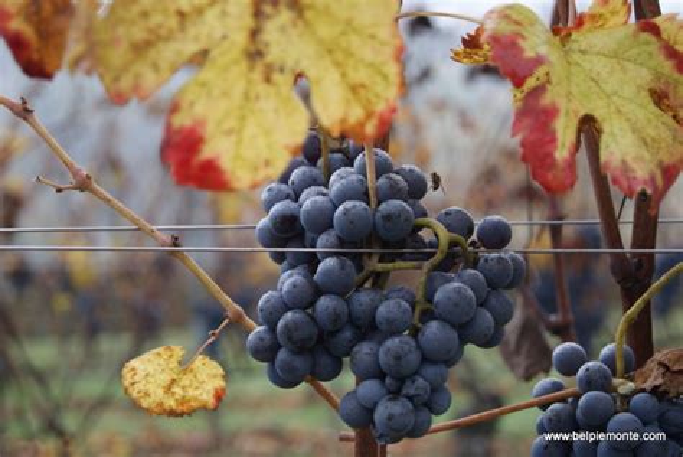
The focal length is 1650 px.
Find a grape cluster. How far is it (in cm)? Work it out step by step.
Pixel: (376, 316)
Edge pixels: (298, 157), (443, 411)
Span in pixels = sqrt((443 - 298)^2 + (411 - 157)^2) = 292 px
Real span: about 10.3 cm
Depth = focal length * real span / span in pixels = 1650 * 10.3 / 292 = 58.2 cm
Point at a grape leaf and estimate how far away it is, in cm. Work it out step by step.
Pixel: (173, 382)
Edge pixels: (121, 376), (224, 388)
Span in pixels = sqrt((224 - 121)^2 + (388 - 376)^2) = 104 px
Real span: about 4.1 cm
Depth = focal length * real span / span in pixels = 1650 * 4.1 / 104 = 65.0 cm
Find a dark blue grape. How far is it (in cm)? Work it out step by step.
Pixel: (399, 356)
Edge pixels: (388, 339), (411, 374)
Span in pixels = sqrt((411 - 388)^2 + (374 - 339)^2) = 42 px
Real span: about 1.4 cm
Depth = focal length * real span / span in pixels = 1650 * 1.4 / 42 = 55.0 cm
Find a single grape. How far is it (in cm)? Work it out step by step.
Pixel: (454, 303)
Edge pixels: (437, 290), (473, 316)
Span in pixels = sqrt((473 - 437)^2 + (316 - 290)^2) = 44 px
Real span: about 1.5 cm
Depth = focal length * real span / span in pixels = 1650 * 1.5 / 44 = 56.2 cm
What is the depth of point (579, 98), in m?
0.551
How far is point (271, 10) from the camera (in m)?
0.484
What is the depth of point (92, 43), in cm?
48.3
